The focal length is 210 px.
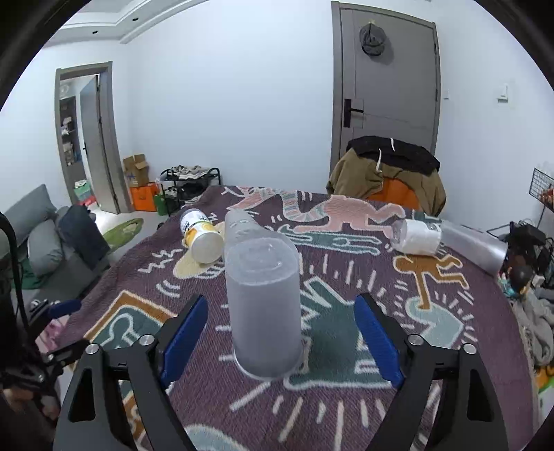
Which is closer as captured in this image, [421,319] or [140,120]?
[421,319]

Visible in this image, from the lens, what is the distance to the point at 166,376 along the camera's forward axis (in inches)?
2.22

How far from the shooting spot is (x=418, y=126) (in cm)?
125.6

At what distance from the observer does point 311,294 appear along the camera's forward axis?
12.11 inches

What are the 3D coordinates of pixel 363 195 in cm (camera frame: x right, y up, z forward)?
(42.5, 22.3, 103.0)

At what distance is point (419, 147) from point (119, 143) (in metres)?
3.11

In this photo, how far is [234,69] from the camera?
1353 mm

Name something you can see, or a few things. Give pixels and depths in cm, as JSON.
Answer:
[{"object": "frosted translucent cup", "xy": [263, 305], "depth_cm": 14.2}, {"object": "white-labelled bottle", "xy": [417, 236], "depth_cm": 34.5}, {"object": "patterned cloth", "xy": [346, 399], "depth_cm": 17.2}]

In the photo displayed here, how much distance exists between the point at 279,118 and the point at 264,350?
1.73 meters

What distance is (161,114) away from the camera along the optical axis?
168.7 centimetres

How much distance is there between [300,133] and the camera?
156.8 centimetres

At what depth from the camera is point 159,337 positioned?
0.07m

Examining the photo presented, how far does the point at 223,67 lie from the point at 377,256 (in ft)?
6.29

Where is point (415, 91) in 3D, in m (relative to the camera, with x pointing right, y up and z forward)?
(1.043, 1.133, 1.103)

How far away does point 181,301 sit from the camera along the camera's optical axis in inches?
11.39

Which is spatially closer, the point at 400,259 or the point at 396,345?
the point at 396,345

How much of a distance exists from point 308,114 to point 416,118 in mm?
884

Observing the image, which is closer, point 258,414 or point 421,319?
point 258,414
